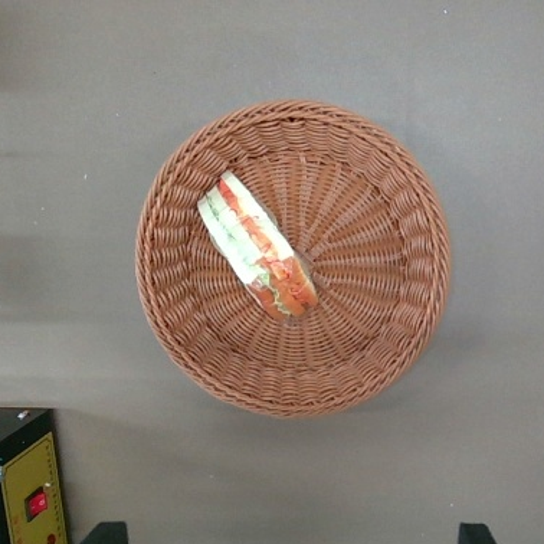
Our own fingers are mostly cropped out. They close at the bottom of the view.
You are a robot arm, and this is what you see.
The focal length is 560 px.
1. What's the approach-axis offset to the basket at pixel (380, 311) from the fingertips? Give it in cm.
42 cm.
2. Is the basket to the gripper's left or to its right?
Right.
